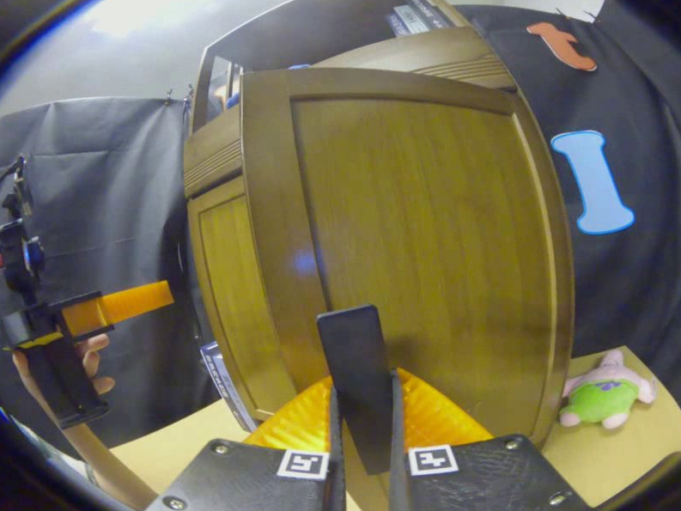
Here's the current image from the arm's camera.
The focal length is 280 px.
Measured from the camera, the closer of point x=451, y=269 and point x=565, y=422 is point x=451, y=269.
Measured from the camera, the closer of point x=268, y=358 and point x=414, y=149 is point x=414, y=149.
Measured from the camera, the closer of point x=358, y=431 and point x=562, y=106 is point x=358, y=431.
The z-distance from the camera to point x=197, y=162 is 424 millimeters.
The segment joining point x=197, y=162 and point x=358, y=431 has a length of 503 millimeters.
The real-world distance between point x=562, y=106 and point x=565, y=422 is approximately 852 millimeters.
